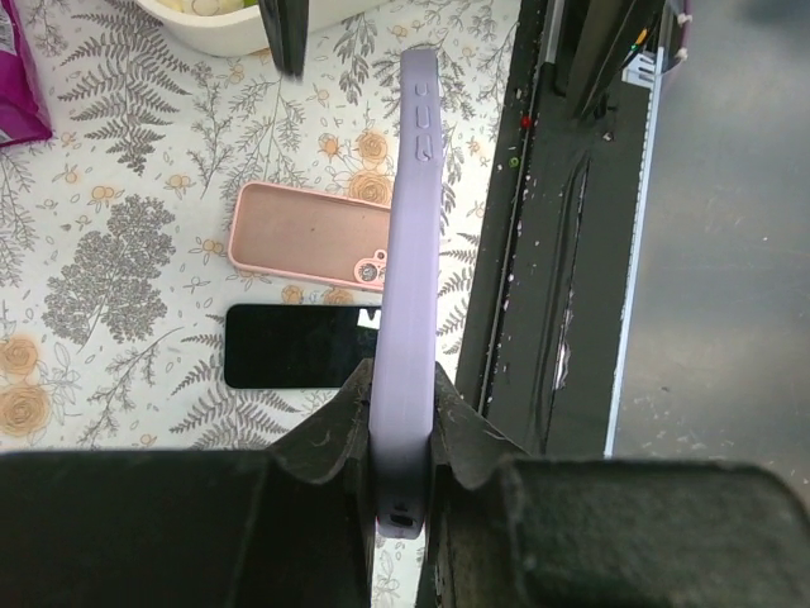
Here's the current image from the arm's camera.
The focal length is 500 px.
Jaw opening for the lavender phone case located at (400, 418) in inches? Digits only.
Answer:
0.4
